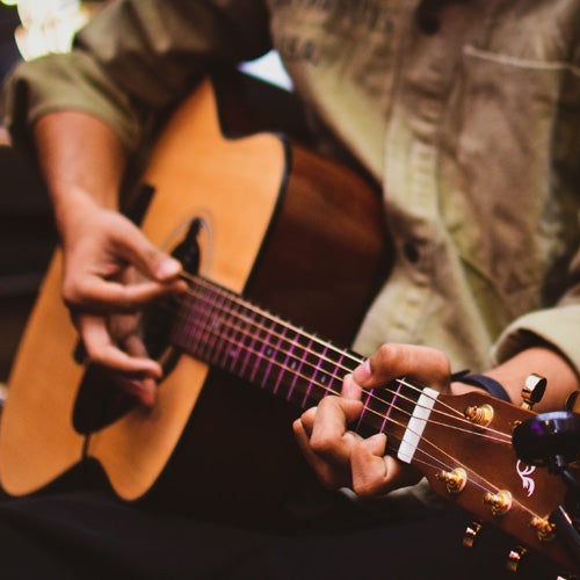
- Length of the straight line joining the guitar body at 198,405 and the guitar neck at 282,357?
1: 3.5 inches 2: 14.2 inches 3: 7.0 inches
- 1: 3.5 inches
- Give the depth of the spot at 464,43 relative to the camera.
1: 37.4 inches 2: 18.4 inches
- 1: 37.4 inches
- If you measured from the camera, would the guitar neck at 282,357 or the guitar headstock at 510,480 be closer?
1: the guitar neck 2: the guitar headstock
- 2: the guitar headstock
- How much distance separates the camera from the guitar body at 198,405?
1: 61.2 inches 2: 109.1 inches 3: 19.3 inches 4: 34.3 inches
- 4: 34.3 inches
- How much extra depth does the spot at 318,89 have over the spot at 327,365?
1: 5.9 inches 2: 9.5 inches
- 2: 9.5 inches
- Can you estimate how far the guitar headstock at 510,480 is from the spot at 318,89?
1: 8.8 inches 2: 17.7 inches 3: 12.5 inches
- 2: 17.7 inches
- Is the spot at 441,91 more than 30 inches from where the picture was taken?
1: Yes 2: No
- 1: Yes
